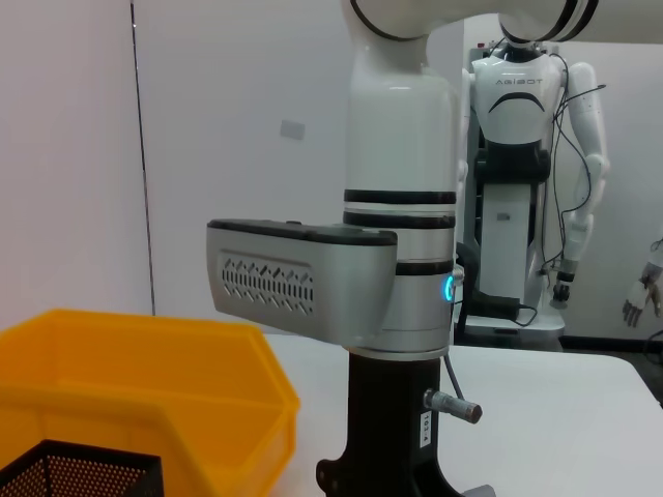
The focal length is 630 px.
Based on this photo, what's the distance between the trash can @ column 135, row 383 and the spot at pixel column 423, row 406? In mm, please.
272mm

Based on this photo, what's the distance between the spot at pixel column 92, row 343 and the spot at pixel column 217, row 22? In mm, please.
435mm

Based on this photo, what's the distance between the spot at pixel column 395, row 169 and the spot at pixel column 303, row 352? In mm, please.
474mm

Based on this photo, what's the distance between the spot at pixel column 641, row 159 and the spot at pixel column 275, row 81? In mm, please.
2204mm

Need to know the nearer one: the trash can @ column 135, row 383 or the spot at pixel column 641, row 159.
the trash can @ column 135, row 383

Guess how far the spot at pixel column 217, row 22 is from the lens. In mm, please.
765mm

